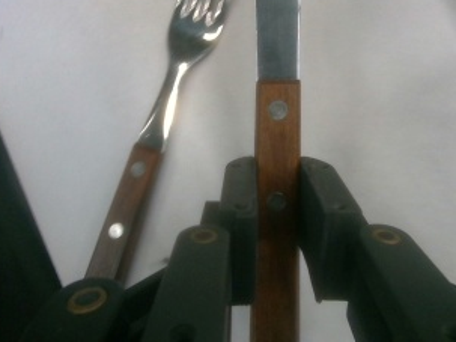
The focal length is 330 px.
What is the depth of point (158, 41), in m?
0.155
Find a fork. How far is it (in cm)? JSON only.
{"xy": [197, 18], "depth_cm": 15.7}
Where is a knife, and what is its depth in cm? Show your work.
Pixel: (276, 305)
Opposite edges: (256, 161), (298, 161)
Span in pixels = 298 - 256 = 42 px
Real span ≈ 1.1 cm
Distance = focal length · real span / span in pixels = 330 · 1.1 / 42 = 8.6 cm
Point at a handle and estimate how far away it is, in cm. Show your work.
Pixel: (121, 226)
Opposite edges: (110, 209), (137, 218)
Span in pixels = √((137 - 110)² + (218 - 209)²) = 28 px
Real span ≈ 1.2 cm
Distance = focal length · real span / span in pixels = 330 · 1.2 / 28 = 14.1 cm
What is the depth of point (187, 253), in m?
0.062
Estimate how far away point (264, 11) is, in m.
0.087
